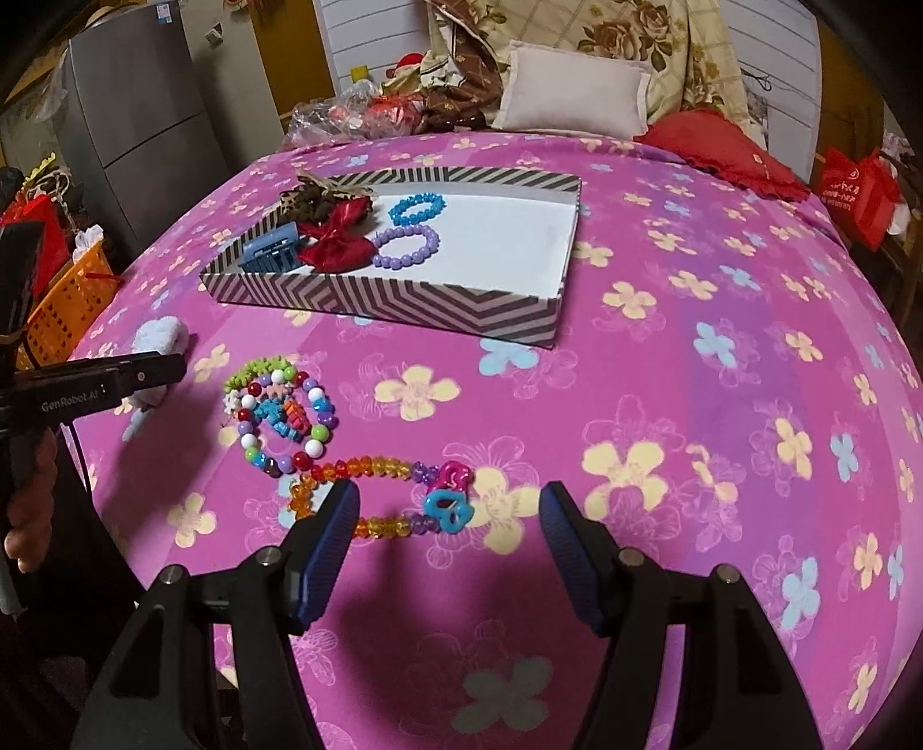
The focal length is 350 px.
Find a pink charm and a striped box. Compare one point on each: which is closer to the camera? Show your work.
Pink charm: pixel (453, 475), depth ~ 15.8 cm
Striped box: pixel (488, 313), depth ~ 19.5 cm
Comparison: 15.8 < 19.5
Closer to the camera: pink charm
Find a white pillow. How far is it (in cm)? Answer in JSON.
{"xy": [533, 105], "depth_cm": 67.3}
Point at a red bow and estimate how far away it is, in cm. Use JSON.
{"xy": [338, 251], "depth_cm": 28.3}
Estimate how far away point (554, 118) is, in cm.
66.6
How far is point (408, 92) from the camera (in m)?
0.780
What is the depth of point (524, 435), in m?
0.171
